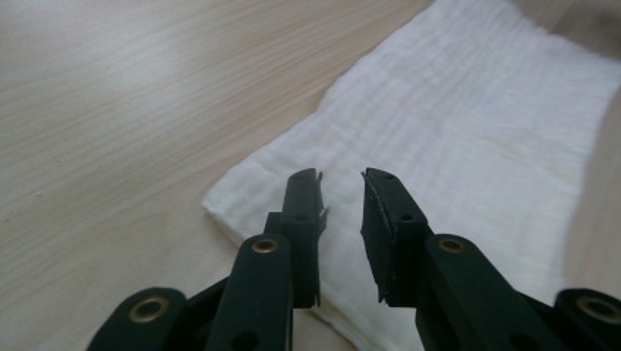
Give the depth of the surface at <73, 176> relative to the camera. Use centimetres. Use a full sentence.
Along the camera's viewing axis, the surface at <73, 176> is 13.9 cm out.
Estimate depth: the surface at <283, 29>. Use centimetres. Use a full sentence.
Along the camera's viewing axis, the surface at <283, 29> is 22.2 cm out.
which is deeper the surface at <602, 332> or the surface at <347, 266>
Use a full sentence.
Comparing how far the surface at <602, 332> and the surface at <347, 266> are from the camera, the farther is the surface at <347, 266>.
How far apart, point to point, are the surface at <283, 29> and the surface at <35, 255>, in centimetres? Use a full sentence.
The distance of the surface at <283, 29> from the surface at <35, 255> is about 18.8 cm.
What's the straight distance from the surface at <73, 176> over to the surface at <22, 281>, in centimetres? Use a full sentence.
Going straight from the surface at <73, 176> to the surface at <22, 281> covers 4.6 cm.
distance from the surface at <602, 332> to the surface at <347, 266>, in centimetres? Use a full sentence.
The distance separating the surface at <602, 332> and the surface at <347, 266> is roughly 7.3 cm.
